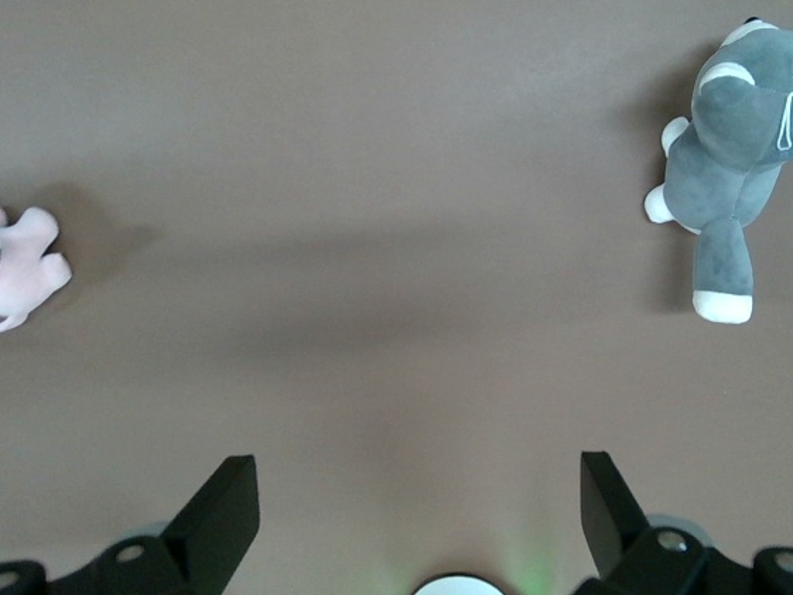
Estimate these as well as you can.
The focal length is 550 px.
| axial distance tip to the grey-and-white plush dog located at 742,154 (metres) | 0.319 |
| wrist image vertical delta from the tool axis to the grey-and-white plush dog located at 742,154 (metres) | up: 0.116 |
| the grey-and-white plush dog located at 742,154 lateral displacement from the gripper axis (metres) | right: 0.262 |
